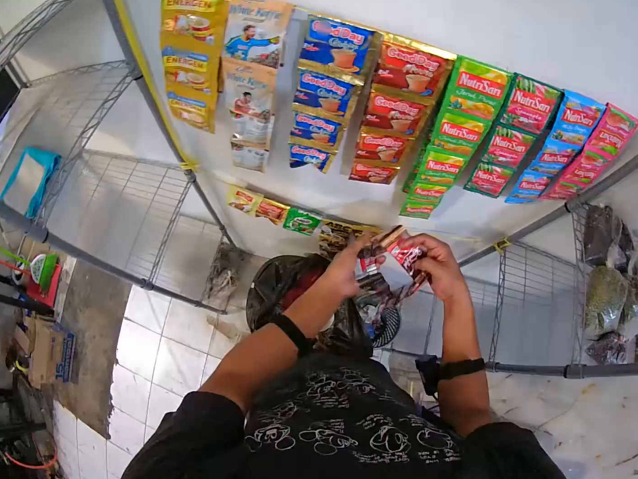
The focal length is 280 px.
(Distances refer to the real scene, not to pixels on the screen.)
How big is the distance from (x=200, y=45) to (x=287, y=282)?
73.9 cm

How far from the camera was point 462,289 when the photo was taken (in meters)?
0.419

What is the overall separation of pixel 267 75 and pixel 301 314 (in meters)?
0.353

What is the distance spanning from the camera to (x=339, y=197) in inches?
28.35

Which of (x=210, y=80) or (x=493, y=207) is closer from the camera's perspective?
(x=210, y=80)

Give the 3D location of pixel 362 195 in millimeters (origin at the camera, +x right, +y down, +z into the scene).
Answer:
(108, -110, 690)

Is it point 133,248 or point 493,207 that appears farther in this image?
point 133,248

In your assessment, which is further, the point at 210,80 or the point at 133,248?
the point at 133,248

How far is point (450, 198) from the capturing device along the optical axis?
59.3 cm

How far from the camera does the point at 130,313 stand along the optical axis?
1.339 metres

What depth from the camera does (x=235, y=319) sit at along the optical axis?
1.466 meters

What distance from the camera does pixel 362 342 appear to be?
2.700 feet

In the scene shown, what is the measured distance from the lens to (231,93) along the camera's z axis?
0.357 meters

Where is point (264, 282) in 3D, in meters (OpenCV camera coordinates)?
(-0.198, 0.154, 0.990)

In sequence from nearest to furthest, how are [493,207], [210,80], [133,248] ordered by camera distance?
[210,80] < [493,207] < [133,248]

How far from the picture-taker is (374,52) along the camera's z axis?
0.266 metres

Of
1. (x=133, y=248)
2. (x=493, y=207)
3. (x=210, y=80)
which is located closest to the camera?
(x=210, y=80)

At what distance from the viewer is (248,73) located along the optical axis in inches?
12.67

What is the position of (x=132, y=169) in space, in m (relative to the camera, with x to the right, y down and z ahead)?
(-0.574, -0.212, 0.695)

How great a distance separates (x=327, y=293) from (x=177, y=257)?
82.1cm

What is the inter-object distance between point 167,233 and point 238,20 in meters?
0.544

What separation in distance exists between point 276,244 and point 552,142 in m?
1.309

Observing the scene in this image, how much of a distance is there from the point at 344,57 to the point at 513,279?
0.638 m
